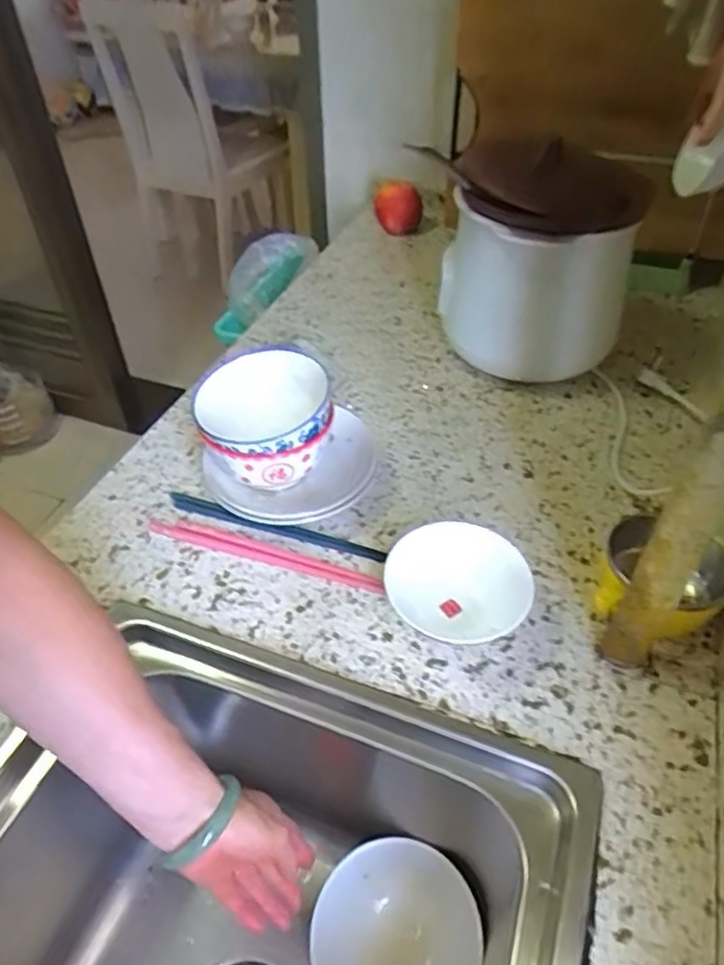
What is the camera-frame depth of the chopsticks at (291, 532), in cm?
60.8
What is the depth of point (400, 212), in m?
1.029
